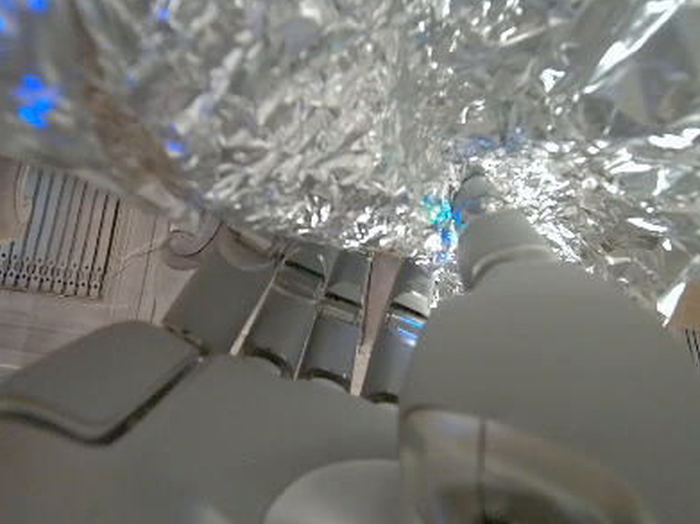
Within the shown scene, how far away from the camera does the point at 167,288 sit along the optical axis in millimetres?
460

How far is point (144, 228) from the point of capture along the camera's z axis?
46.6 cm

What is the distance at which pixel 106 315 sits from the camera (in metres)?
0.444

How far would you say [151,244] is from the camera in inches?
18.32

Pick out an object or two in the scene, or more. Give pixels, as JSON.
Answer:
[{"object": "foil", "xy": [396, 95]}]

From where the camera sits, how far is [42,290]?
17.32 inches

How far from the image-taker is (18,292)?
43.6cm
